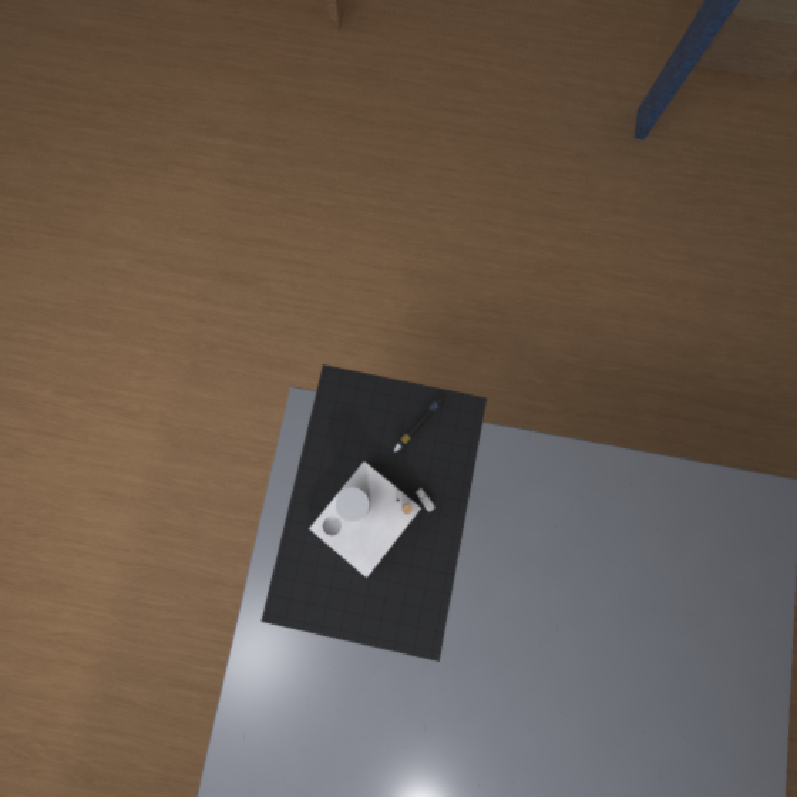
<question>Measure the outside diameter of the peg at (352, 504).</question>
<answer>0.05 m</answer>
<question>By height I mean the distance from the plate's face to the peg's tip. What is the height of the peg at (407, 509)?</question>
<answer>0.05 m</answer>
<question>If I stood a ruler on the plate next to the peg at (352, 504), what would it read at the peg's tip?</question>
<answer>0.05 m</answer>
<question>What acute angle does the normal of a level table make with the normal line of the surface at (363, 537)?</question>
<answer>0°</answer>
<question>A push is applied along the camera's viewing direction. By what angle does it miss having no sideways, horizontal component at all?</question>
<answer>10°</answer>
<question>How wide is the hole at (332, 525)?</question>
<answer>0.03 m</answer>
